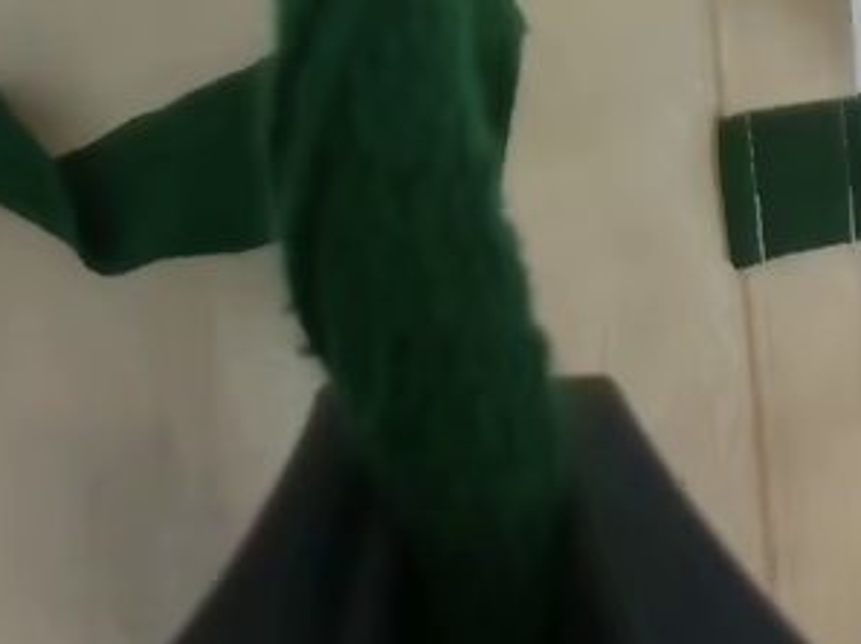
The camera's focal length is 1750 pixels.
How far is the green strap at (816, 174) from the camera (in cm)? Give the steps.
True size: about 3.6 cm
Opposite edges: (807, 106), (827, 244)
Apparent size = sqrt((827 - 807)^2 + (244 - 106)^2) = 139 px
Distance = focal length * true size / apparent size = 1750 * 3.6 / 139 = 45.3 cm
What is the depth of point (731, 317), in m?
0.45
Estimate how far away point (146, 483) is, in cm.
44.5
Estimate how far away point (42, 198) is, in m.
0.44
